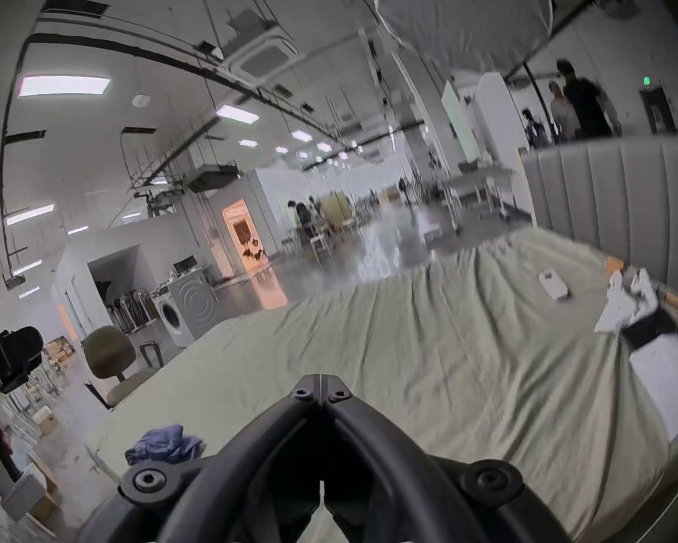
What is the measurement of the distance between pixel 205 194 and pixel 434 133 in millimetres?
7080

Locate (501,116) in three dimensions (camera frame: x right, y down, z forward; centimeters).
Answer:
(198.1, -184.1, 220.1)

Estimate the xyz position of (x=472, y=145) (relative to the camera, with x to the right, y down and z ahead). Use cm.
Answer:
(215.2, -197.9, 329.6)

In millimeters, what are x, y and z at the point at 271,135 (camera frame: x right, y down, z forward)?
(-2150, -4458, 7174)

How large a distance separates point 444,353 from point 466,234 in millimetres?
2859

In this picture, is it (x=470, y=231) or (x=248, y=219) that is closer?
(x=470, y=231)

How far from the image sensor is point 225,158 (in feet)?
22.85

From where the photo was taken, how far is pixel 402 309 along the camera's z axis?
0.82m

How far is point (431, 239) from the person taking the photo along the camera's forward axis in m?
3.30

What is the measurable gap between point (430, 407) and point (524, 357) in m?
0.22

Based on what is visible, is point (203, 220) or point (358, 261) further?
point (203, 220)

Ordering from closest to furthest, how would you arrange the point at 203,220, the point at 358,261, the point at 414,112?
the point at 358,261 < the point at 414,112 < the point at 203,220

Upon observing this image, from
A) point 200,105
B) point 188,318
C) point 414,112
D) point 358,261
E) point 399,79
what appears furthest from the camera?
point 414,112

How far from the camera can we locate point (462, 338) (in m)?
0.56

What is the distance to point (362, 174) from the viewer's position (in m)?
7.11

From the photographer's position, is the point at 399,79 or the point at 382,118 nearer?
the point at 399,79

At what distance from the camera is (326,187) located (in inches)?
294.09

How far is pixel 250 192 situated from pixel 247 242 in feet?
5.30

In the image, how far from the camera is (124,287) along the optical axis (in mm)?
5592

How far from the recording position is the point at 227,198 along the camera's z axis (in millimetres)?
7249

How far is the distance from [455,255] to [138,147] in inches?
333.76

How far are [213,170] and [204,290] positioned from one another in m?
4.98

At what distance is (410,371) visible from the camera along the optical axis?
1.740 ft
